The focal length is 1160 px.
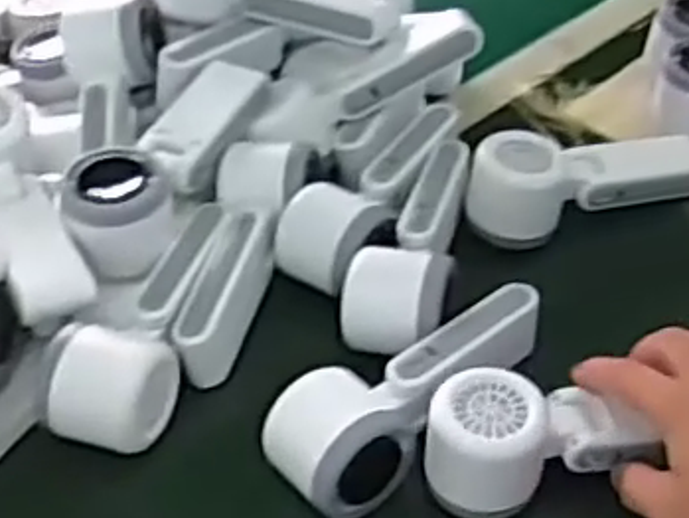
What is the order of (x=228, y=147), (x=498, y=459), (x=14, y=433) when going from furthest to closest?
(x=228, y=147) → (x=14, y=433) → (x=498, y=459)

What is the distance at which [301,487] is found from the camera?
1.816ft

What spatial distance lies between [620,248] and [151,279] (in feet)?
0.95

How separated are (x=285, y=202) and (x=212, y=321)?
0.291 feet

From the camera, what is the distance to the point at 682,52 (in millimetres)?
766

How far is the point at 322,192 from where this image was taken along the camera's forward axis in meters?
0.67

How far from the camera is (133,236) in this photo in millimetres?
651

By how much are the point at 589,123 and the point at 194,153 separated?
0.932 feet

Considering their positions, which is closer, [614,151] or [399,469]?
[399,469]

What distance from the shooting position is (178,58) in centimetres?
74.7

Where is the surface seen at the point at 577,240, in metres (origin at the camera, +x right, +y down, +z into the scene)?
(0.146, -0.012, 0.717)

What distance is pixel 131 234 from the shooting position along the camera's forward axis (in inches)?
25.60

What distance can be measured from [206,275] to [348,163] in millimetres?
137

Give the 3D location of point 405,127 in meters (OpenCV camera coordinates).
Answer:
(0.039, -0.084, 0.740)

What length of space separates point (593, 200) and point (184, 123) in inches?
9.96

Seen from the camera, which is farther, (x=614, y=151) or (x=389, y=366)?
(x=614, y=151)

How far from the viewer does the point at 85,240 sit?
2.123ft

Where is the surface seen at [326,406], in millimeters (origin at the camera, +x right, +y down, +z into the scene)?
(-8, 71, 566)

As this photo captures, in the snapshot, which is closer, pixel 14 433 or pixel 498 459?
pixel 498 459

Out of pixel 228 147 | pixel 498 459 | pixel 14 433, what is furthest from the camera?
pixel 228 147

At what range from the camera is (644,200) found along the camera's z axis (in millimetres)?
711

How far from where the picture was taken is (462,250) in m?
0.72

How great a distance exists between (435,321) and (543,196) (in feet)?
0.39
